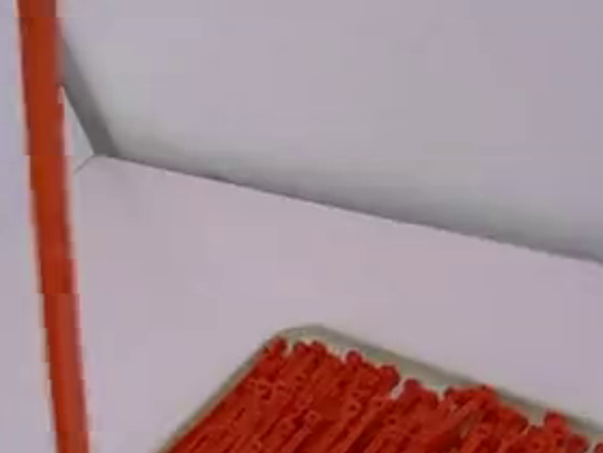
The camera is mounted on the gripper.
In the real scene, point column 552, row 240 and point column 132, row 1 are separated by 420 millimeters, point to point.
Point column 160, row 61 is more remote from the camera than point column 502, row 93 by 223 millimeters.
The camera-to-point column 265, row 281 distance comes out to 650 millimeters.
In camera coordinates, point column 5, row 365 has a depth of 654 millimeters.
